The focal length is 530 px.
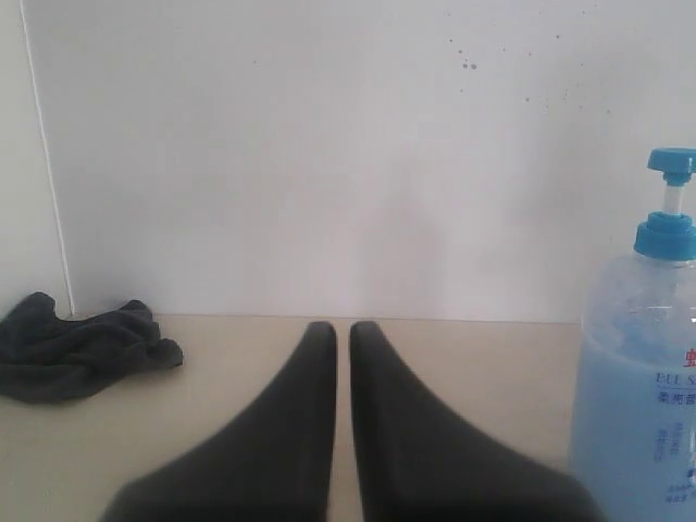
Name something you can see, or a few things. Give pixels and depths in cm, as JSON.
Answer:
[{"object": "crumpled dark cloth", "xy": [75, 348], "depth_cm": 60.2}]

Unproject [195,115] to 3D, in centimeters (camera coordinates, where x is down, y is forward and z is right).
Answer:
(-14.6, 64.9, -18.2)

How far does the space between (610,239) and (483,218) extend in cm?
15.4

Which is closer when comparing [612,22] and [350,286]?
[612,22]

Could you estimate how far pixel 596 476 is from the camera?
14.84 inches

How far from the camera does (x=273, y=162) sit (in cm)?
65.9

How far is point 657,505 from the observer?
1.168ft

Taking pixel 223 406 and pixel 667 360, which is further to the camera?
pixel 223 406

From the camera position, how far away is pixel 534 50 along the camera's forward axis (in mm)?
595

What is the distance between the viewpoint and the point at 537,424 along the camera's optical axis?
49.3cm

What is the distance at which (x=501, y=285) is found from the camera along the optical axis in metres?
0.686

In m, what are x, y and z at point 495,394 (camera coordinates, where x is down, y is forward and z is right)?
(0.158, 0.541, 0.150)

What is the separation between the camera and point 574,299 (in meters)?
0.684

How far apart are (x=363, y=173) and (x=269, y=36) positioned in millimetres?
191

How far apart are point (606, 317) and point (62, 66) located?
63.9 centimetres

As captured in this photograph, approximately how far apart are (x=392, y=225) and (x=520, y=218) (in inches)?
6.15

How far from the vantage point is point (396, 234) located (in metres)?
0.676

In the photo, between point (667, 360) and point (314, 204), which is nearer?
point (667, 360)
